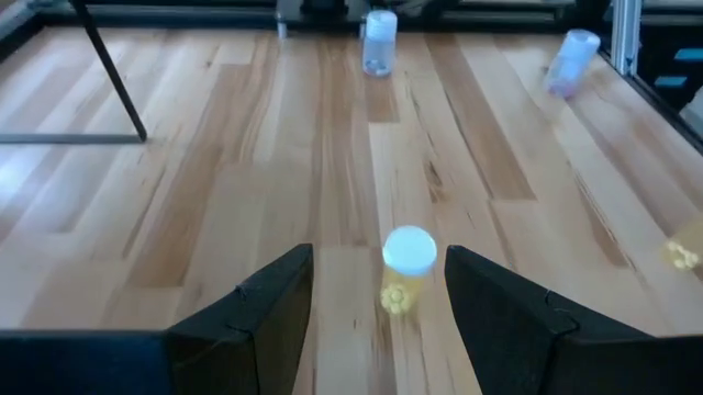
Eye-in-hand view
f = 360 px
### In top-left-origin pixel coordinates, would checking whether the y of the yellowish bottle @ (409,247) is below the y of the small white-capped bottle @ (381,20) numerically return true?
no

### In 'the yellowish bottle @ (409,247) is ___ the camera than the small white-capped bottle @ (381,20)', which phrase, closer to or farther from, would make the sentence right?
closer to

